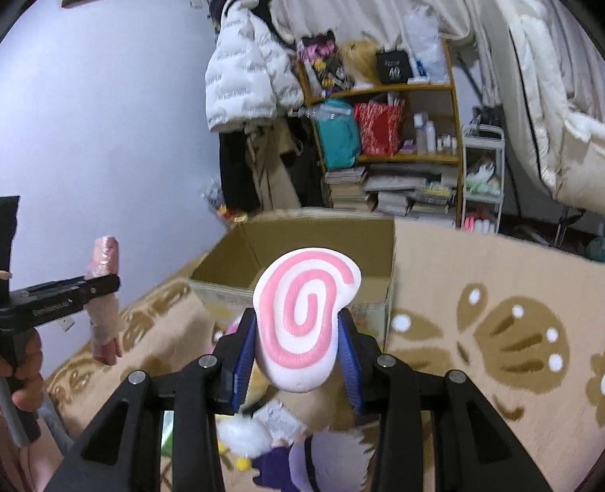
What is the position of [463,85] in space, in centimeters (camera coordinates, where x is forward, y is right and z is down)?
(80.3, 79.7, -79.8)

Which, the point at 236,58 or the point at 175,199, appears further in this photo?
the point at 175,199

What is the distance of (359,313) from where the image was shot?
0.203 metres

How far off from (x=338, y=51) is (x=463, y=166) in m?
0.772

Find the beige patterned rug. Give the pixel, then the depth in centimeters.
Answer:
[494, 306], 25.7 centimeters

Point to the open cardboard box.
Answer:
(296, 244)

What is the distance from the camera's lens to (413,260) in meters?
0.395

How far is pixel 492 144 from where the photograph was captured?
0.677 metres

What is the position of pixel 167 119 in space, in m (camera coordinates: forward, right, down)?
(1.046, -0.730, -0.697)

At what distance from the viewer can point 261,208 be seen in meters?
1.307

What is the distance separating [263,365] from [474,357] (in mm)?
261

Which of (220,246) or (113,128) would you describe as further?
(113,128)

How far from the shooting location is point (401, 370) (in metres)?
0.067

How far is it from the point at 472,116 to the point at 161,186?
164.1 centimetres

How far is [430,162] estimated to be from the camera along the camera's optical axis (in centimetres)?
95.9

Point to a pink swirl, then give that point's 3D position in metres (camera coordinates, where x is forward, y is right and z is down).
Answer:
(304,314), at (0.115, 0.001, 0.033)

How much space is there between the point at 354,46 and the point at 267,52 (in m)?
0.394

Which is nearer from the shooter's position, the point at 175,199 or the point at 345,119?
the point at 345,119

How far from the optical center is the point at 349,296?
124mm

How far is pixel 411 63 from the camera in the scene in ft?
2.438
